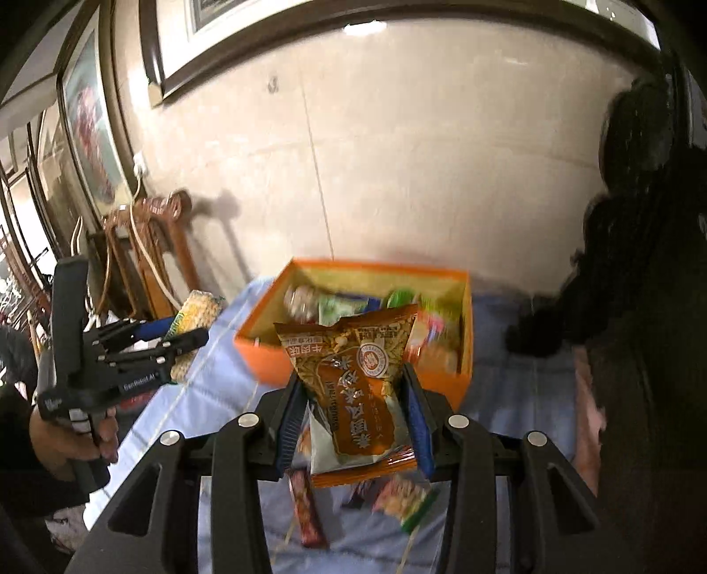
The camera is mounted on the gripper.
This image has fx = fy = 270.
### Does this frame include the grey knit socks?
Nope

